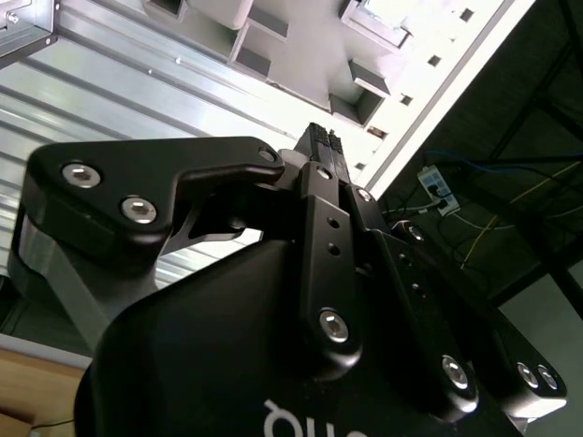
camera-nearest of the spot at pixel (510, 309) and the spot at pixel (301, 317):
The spot at pixel (301, 317)
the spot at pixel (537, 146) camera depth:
1.26 metres
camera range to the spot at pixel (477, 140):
1.26 metres
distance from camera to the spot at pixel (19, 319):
1.59 metres
